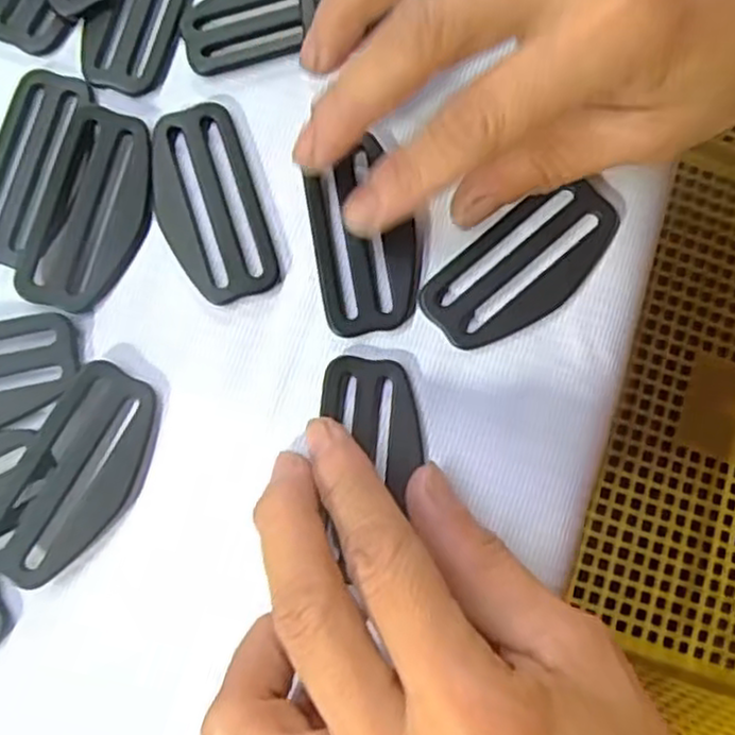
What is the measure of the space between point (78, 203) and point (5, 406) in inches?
2.38

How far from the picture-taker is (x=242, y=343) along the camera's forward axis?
0.21 metres

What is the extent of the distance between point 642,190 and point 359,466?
112 mm

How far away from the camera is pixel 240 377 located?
21.5 cm

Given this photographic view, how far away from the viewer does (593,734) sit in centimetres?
15.7

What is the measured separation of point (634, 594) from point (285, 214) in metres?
0.25

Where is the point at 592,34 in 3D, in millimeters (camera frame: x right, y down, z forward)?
(48, -71, 159)

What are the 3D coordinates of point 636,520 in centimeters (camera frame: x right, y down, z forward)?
(12.4, 7.0, 35.9)

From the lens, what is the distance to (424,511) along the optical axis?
189 mm

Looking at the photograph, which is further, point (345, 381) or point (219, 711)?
point (345, 381)

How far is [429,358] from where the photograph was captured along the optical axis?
0.688ft

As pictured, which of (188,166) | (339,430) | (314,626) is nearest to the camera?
(314,626)

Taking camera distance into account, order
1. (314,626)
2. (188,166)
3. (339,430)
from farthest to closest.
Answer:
(188,166), (339,430), (314,626)

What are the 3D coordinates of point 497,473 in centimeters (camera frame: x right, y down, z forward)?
(3.4, 2.8, 20.4)

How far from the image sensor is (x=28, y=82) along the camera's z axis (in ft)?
0.72

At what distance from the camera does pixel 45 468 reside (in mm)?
205

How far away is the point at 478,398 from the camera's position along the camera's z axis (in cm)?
20.7

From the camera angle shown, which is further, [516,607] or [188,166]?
[188,166]

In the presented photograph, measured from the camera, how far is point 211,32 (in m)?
0.22

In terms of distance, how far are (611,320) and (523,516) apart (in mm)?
60

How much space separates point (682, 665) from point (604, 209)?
0.789ft

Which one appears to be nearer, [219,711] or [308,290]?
[219,711]

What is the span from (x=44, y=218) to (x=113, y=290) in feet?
0.10
